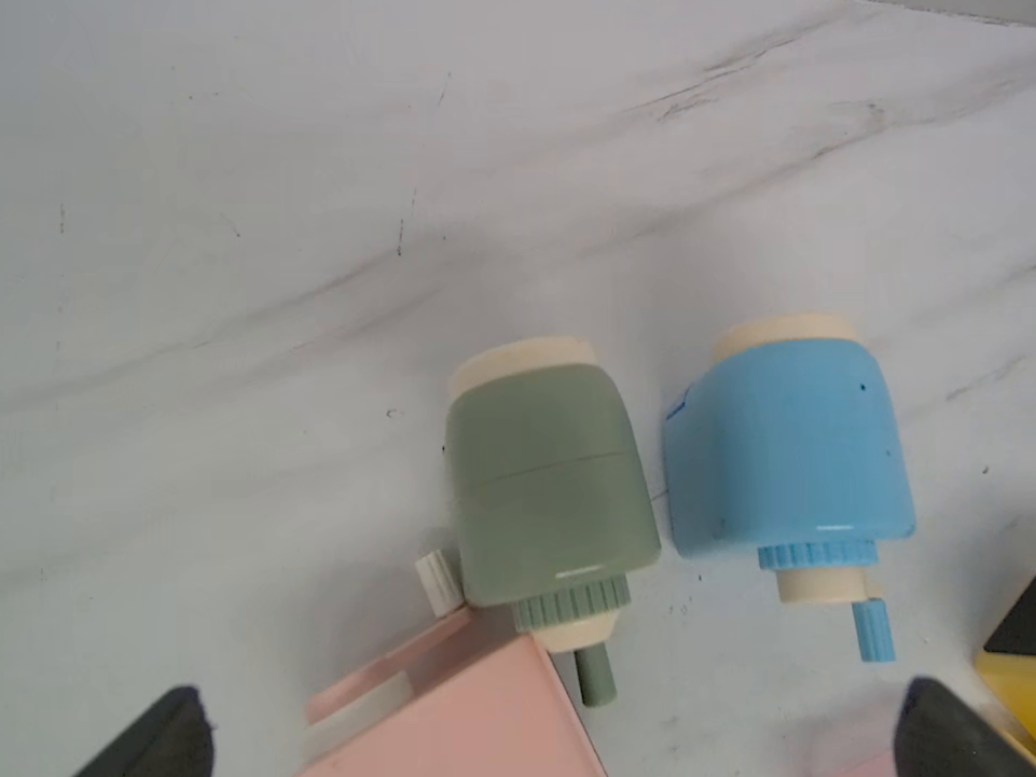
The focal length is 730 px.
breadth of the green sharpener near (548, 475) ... 5 centimetres
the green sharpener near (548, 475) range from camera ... 20 centimetres
